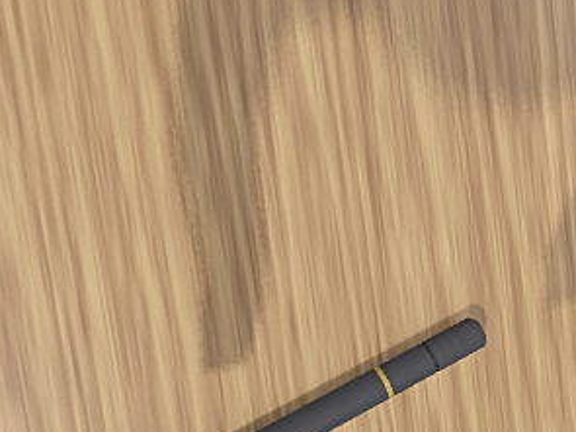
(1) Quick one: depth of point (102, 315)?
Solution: 174 millimeters.
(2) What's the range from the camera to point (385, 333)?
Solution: It's about 189 millimeters away.
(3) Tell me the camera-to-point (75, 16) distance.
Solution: 167 millimeters, roughly.
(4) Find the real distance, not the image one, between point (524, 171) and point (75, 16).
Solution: Approximately 107 millimeters.
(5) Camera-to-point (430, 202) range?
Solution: Somewhere near 189 millimeters.
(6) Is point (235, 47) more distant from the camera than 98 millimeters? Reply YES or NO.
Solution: YES
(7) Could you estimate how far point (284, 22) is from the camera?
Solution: Close to 178 millimeters.
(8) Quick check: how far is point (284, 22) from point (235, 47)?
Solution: That's roughly 12 millimeters.
